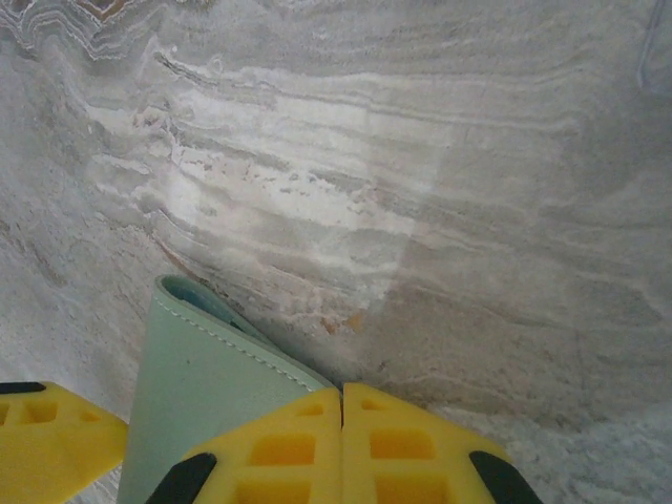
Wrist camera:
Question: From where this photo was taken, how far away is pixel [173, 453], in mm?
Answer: 119

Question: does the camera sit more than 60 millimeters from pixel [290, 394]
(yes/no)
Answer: Yes.

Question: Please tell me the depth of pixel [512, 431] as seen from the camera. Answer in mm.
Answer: 79

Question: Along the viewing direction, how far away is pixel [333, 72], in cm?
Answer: 8.5

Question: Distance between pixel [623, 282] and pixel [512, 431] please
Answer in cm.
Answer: 3.5

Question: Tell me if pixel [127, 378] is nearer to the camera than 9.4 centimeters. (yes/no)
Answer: No.

